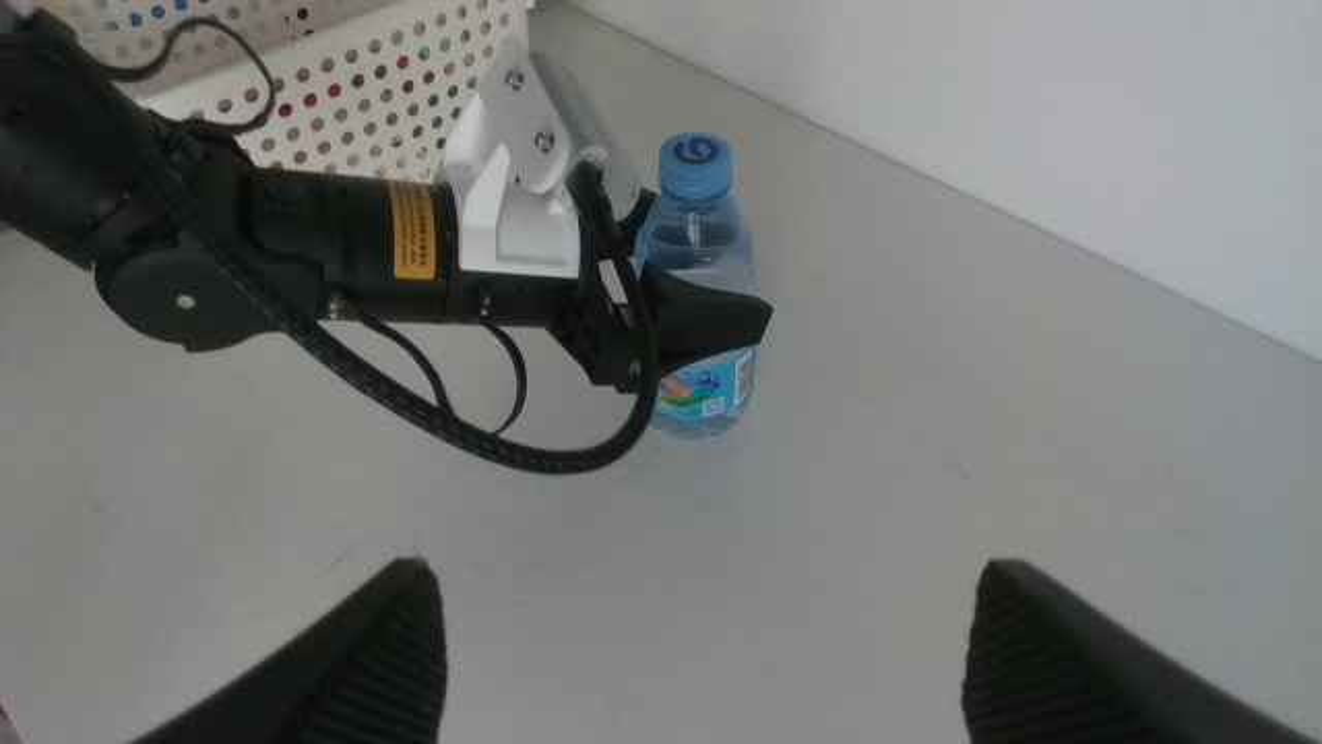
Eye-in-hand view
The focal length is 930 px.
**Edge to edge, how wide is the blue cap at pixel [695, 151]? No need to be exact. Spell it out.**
Thirty-one millimetres.

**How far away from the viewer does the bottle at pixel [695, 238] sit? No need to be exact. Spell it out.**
Four hundred seventeen millimetres.

